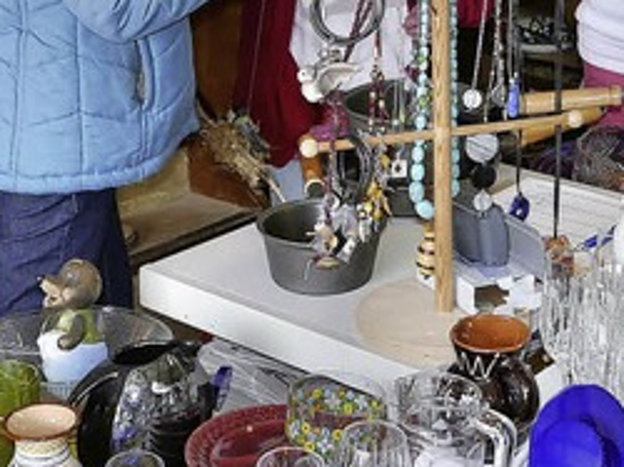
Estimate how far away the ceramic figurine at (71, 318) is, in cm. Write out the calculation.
Edges: (64, 264), (75, 386)
Real size ~ 14.1 cm
Size in the image = sqrt((75 - 64)**2 + (386 - 264)**2) = 122 px
Focal length ~ 1530 px
Distance = focal length * real size / size in the image = 1530 * 14.1 / 122 = 176.8 cm
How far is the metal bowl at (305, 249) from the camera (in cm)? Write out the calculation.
Edges: (259, 232), (380, 232)
Real size ~ 15.7 cm
Size in the image = 380 - 259 = 121 px
Distance = focal length * real size / size in the image = 1530 * 15.7 / 121 = 198.5 cm
